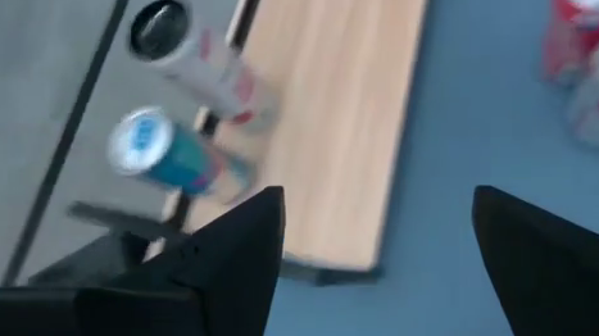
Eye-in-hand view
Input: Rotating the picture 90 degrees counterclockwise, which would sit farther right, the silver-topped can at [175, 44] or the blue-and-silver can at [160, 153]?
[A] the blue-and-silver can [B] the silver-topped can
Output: [A]
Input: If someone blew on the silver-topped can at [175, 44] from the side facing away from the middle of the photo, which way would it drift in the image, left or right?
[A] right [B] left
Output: [A]
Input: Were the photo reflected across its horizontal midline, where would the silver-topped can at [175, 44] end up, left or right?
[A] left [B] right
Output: [A]
